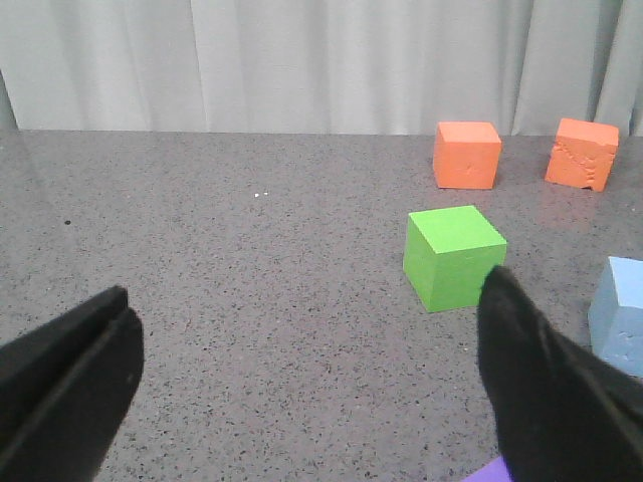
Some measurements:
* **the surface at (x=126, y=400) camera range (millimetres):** 91
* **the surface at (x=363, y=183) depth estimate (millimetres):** 596
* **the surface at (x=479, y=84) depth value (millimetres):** 674
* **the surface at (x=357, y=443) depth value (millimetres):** 312
